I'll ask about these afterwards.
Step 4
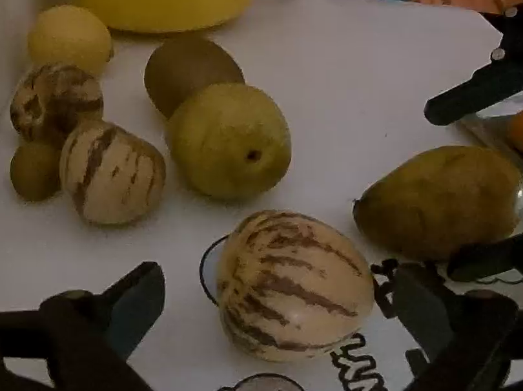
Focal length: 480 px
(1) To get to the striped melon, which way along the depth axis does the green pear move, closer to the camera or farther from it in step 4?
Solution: closer
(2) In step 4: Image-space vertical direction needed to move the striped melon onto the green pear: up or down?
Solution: up
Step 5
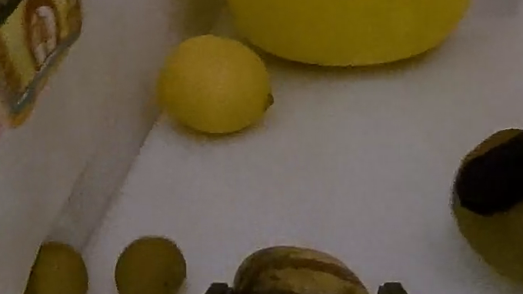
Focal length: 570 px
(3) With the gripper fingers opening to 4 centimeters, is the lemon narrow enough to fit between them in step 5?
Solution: no
